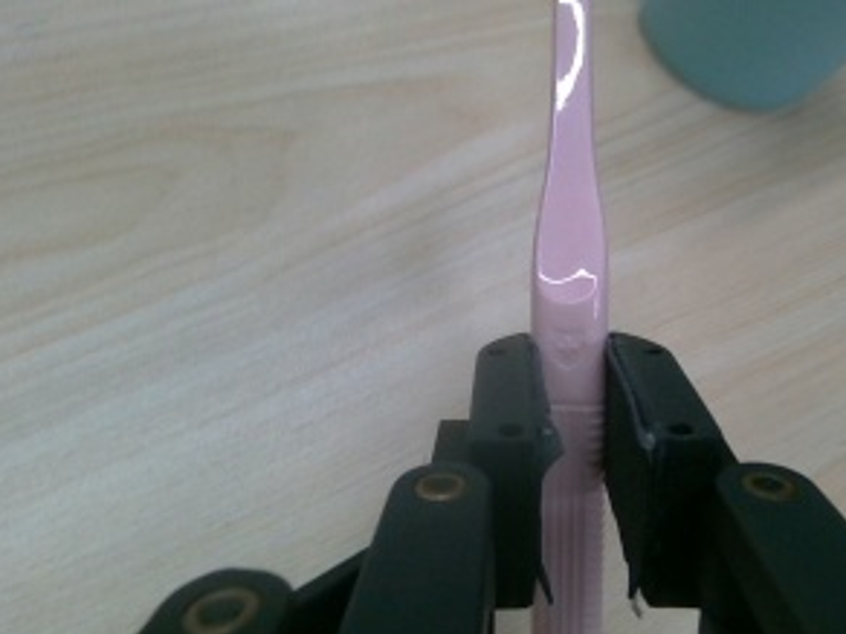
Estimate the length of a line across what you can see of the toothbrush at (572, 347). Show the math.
Real span: about 1.0 cm
Opposite edges: (537, 347), (604, 347)
Span in pixels = 604 - 537 = 67 px
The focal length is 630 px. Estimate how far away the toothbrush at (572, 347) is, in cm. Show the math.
Distance = focal length * real span / span in pixels = 630 * 1.0 / 67 = 9.4 cm
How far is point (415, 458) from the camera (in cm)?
15.0
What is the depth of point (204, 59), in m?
0.164
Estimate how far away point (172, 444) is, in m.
0.138
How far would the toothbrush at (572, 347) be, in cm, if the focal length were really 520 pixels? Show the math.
Distance = focal length * real span / span in pixels = 520 * 1.0 / 67 = 7.8 cm
